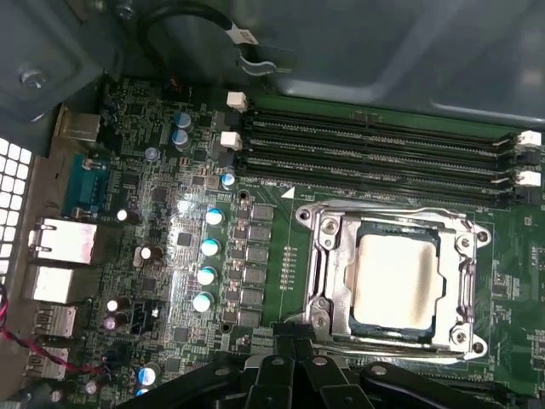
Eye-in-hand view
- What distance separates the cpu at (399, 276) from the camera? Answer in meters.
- Approximately 0.166 m.
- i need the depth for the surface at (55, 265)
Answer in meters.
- I'd estimate 0.142 m.
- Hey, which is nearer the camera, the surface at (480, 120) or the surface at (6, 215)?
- The surface at (6, 215) is the nearer one.
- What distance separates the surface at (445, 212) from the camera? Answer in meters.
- Depth: 0.178 m.
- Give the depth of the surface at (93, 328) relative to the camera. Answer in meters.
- About 0.165 m from the camera.
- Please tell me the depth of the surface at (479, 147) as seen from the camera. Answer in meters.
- 0.182 m, roughly.
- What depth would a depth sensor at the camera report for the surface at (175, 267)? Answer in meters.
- About 0.171 m.
